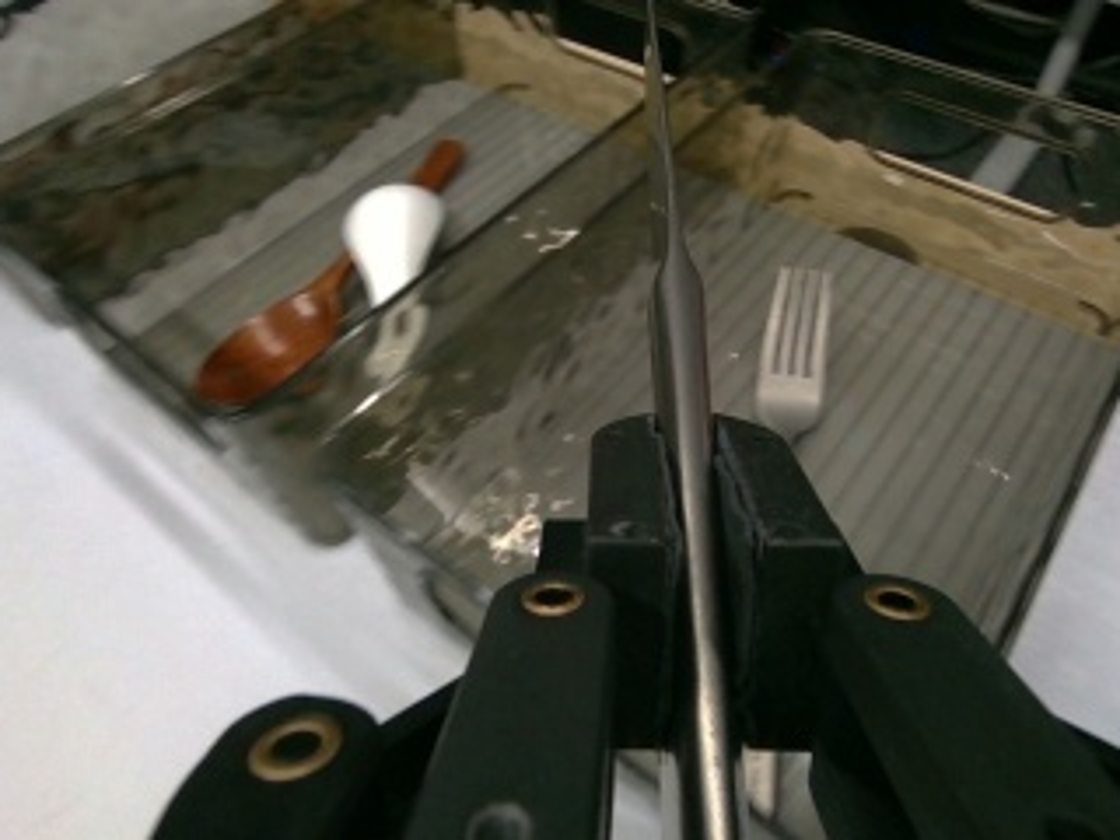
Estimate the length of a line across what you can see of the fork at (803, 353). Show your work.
Physical size ≈ 2.5 cm
Endpoints: (762, 351), (828, 355)
Apparent size = √((828 - 762)² + (355 - 351)²) = 66 px
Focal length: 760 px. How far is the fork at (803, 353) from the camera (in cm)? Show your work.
Depth = focal length · physical size / apparent size = 760 · 2.5 / 66 = 28.8 cm
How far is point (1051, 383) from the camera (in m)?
0.28
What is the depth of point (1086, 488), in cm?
25.4
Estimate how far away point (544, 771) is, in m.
0.05
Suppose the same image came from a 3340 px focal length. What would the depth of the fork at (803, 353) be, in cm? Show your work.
Depth = focal length · physical size / apparent size = 3340 · 2.5 / 66 = 126.5 cm
